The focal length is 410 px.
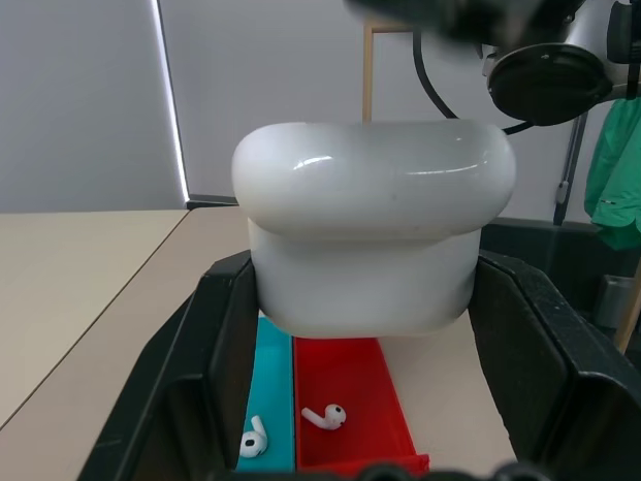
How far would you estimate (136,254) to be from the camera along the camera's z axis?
1.967 ft

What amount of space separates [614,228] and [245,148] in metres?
1.098

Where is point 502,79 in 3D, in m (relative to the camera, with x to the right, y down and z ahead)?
(0.114, -0.101, 0.254)

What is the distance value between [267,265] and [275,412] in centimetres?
23.1

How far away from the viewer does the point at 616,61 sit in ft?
0.796

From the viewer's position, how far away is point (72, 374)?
1.166ft

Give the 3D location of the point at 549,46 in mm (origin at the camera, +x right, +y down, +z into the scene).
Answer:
(136, -115, 239)

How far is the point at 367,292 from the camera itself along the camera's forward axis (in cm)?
8.7

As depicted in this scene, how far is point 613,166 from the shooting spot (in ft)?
2.929

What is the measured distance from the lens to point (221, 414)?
64mm

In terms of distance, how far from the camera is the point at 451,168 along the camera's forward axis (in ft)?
0.236

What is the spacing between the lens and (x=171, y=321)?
0.231ft

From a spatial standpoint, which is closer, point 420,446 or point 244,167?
point 244,167

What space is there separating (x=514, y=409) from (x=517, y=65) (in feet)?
0.783

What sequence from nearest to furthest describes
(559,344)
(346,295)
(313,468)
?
(559,344) → (346,295) → (313,468)

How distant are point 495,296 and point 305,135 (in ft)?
0.162

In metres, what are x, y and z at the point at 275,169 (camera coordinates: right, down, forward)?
(-0.008, -0.012, 0.072)

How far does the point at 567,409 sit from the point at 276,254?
57 mm

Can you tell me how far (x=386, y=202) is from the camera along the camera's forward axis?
72mm

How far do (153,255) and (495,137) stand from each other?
587 mm

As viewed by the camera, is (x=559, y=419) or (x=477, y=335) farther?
(x=477, y=335)

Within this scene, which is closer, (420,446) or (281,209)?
(281,209)

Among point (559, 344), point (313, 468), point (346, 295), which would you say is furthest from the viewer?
point (313, 468)
